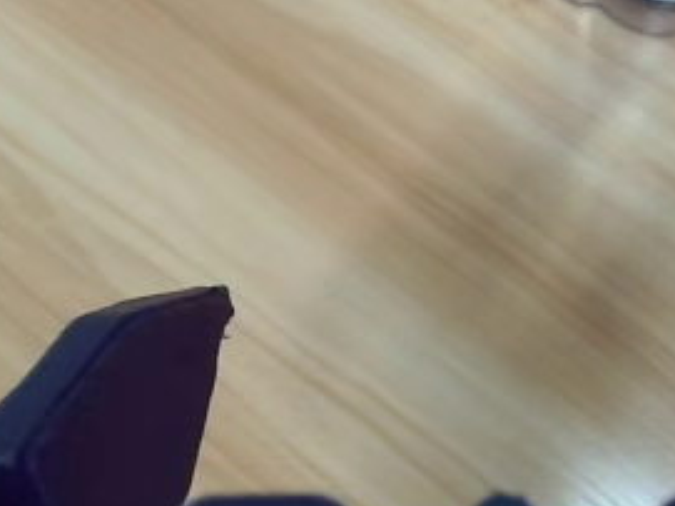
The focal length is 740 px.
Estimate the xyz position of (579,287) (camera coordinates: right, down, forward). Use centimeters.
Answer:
(9.2, 1.3, 27.6)

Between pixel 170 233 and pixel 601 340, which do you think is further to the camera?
pixel 170 233

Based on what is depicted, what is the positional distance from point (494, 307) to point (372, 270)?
0.168ft

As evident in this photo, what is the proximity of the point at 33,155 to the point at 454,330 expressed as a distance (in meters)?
0.193

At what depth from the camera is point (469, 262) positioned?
0.290 m

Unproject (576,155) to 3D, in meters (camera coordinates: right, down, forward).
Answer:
(0.094, -0.040, 0.288)

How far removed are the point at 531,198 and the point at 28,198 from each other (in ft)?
0.685

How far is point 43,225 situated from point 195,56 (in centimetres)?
9.4

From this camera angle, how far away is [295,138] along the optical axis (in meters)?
0.321

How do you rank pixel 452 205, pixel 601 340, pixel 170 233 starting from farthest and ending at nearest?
pixel 170 233 > pixel 452 205 > pixel 601 340

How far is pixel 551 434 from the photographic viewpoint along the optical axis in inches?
10.48

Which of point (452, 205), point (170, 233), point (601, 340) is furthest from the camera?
point (170, 233)

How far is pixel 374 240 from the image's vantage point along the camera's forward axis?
30.2cm

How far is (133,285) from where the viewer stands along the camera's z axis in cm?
32.5

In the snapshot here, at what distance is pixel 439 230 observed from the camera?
29.6 centimetres

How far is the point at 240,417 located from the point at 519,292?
4.72 inches

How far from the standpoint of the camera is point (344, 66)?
322 mm

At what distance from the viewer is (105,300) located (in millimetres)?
326

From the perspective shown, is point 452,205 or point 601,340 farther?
point 452,205

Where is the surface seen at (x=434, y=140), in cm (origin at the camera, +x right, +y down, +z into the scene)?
(3.9, -4.6, 30.5)

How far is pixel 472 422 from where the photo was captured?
0.275 metres

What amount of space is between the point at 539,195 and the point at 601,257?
35mm

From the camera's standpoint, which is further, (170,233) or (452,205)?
(170,233)
